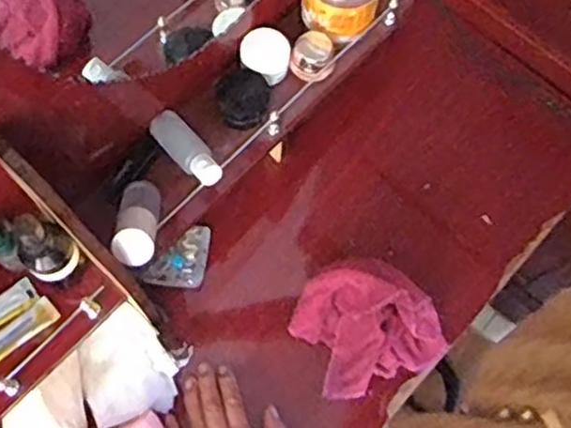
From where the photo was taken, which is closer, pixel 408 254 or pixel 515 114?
pixel 515 114

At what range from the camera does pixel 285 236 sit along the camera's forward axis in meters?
1.185

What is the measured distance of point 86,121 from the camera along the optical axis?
0.689 meters

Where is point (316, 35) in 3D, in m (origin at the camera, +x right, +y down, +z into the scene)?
(0.035, -0.198, 0.767)

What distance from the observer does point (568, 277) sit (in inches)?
54.12

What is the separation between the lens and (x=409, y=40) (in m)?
1.036

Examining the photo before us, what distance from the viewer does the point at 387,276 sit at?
75.2 cm

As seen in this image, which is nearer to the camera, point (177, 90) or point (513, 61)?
point (177, 90)

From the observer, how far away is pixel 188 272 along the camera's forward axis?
2.605 feet

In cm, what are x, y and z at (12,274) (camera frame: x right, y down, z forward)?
(-23.9, 5.3, 60.0)

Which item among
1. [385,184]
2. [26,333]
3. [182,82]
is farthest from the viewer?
[385,184]

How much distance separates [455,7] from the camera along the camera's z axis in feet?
3.191

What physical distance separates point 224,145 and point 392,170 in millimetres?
456

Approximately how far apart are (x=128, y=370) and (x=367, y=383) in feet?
0.847

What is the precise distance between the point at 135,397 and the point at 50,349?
0.395 feet

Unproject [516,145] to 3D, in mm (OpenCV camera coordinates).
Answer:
(353, -104, 1071)

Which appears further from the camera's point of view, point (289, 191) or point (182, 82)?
point (289, 191)

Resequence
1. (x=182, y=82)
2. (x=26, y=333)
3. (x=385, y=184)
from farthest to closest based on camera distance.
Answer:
(x=385, y=184) → (x=182, y=82) → (x=26, y=333)

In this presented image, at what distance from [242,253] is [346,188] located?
0.206 m

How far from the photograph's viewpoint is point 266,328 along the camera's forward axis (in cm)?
123.1

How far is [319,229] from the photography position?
119.6 centimetres

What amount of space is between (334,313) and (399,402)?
4.83 inches

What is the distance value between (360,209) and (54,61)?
0.557 meters
